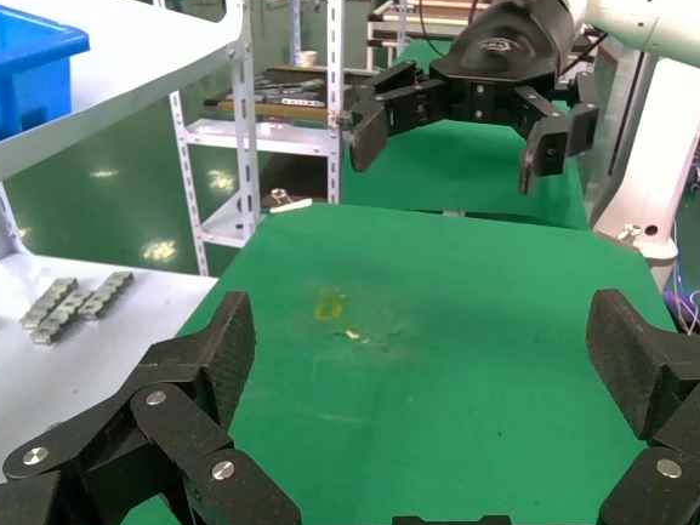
Work out how far the spot at x=157, y=166 is from the camera's viewpoint. [m] Number only. 2.94
Work out how far the spot at x=471, y=214 is from the camera's viewpoint. [m] Number only. 1.36
Work out how far the spot at x=70, y=347 is from the camera's viewpoint. [m] Number only. 0.72
Work out how far the spot at x=165, y=361 is from the camera's viewpoint. [m] Number only. 0.12
Work out how far the spot at x=675, y=137 is from the camera's viewpoint. [m] Number only. 1.51
Work out how far the spot at x=404, y=36 is from the camera's viewpoint. [m] Number only. 2.20
I want to know how far the spot at x=471, y=214 is from the spot at x=157, y=166. [m] Number only. 2.11
